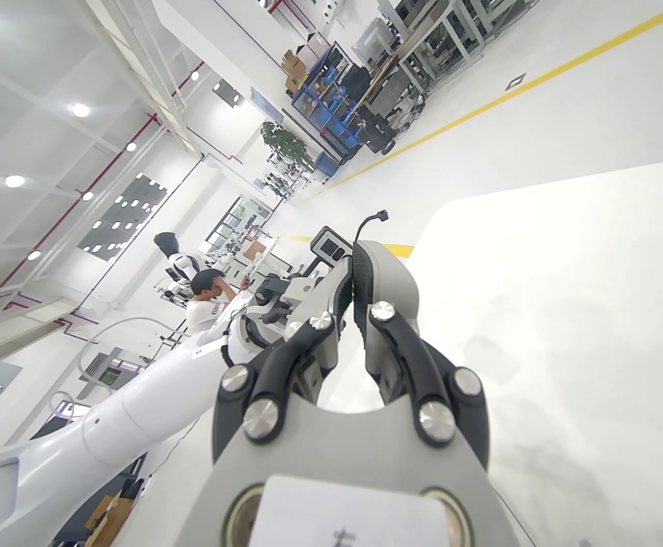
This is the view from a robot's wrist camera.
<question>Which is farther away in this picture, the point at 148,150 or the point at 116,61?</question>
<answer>point at 148,150</answer>
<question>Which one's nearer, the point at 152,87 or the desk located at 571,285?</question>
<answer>desk located at 571,285</answer>
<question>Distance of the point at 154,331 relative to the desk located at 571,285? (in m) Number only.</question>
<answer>7.02</answer>
